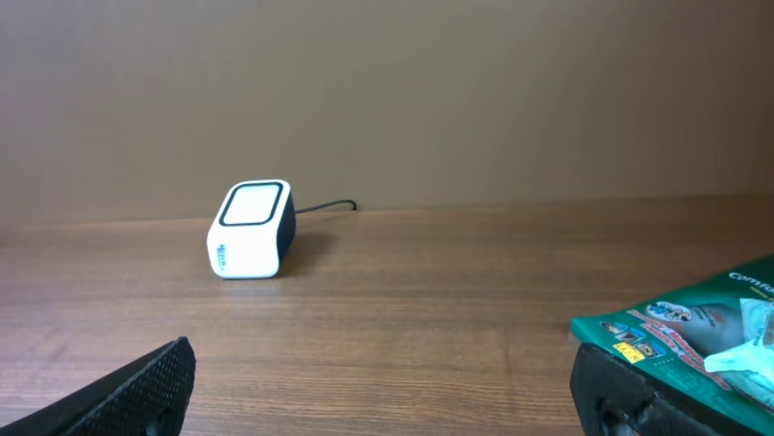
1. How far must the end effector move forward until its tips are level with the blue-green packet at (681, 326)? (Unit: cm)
19.4 centimetres
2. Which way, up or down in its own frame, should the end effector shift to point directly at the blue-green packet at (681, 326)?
down
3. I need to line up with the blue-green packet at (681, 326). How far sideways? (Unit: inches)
10.0 inches to the right
